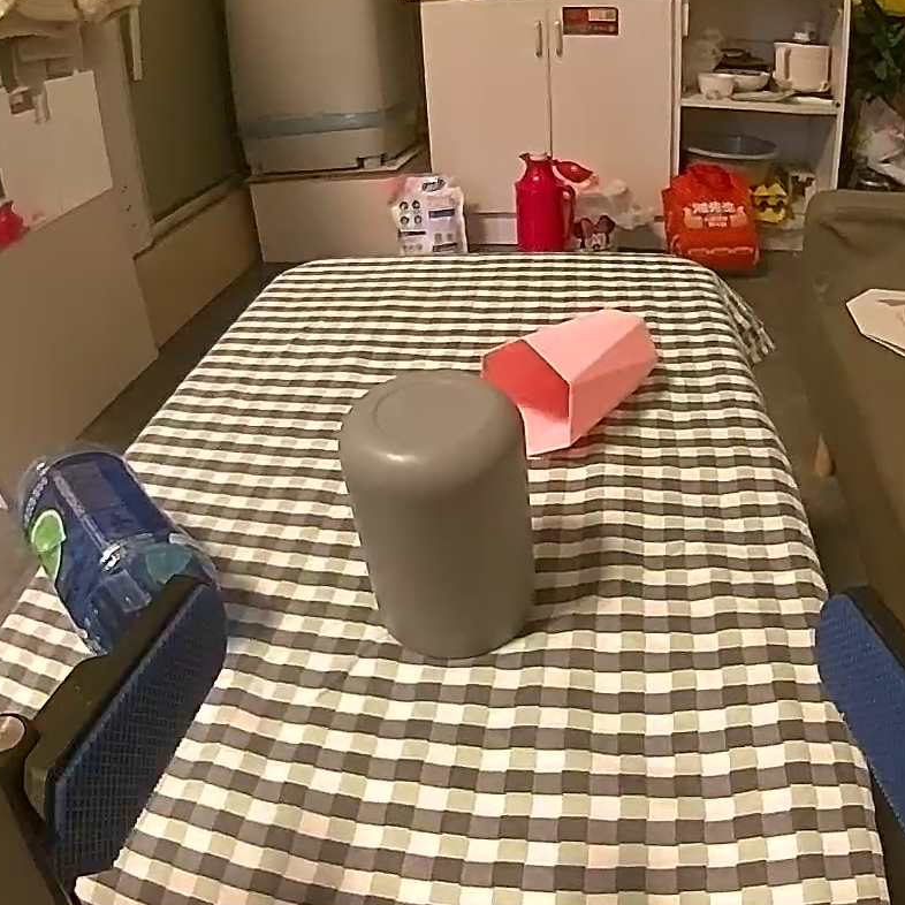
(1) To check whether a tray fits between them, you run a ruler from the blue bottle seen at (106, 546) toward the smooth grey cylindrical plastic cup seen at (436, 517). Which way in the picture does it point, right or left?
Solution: right
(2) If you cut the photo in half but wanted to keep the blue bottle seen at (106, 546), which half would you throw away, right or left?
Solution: right
